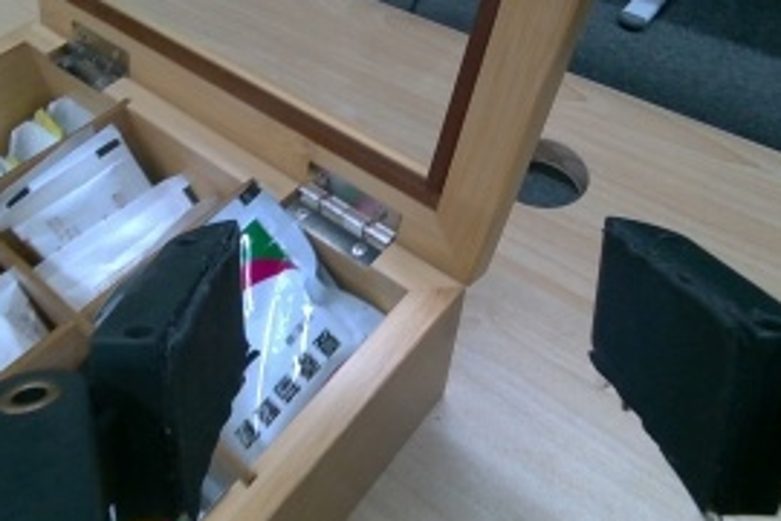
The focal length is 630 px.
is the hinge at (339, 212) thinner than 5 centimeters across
Yes
